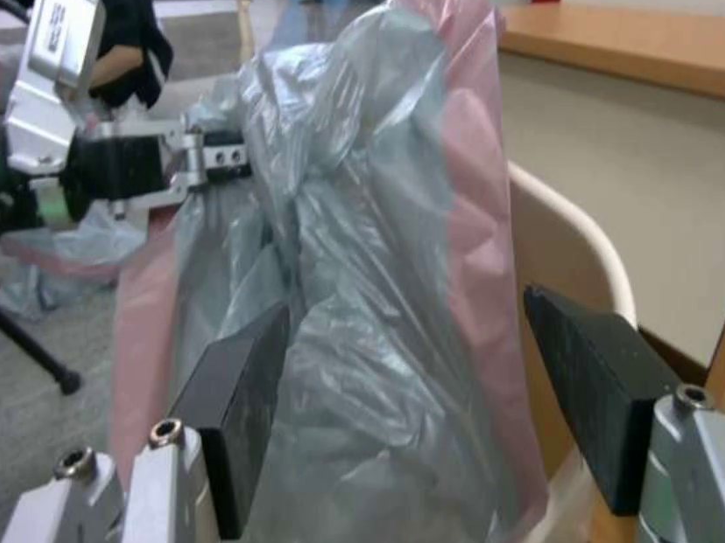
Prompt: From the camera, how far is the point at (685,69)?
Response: 29.8 cm

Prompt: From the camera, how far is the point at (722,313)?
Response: 32.2 cm

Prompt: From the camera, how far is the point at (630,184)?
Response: 36.1 cm

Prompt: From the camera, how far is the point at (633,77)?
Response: 32.9 cm

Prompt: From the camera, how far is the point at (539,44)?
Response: 38.6 cm

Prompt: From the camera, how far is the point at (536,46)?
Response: 38.9 cm

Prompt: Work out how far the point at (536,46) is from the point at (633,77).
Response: 9.0 cm

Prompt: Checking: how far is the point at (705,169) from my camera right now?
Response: 31.1 cm

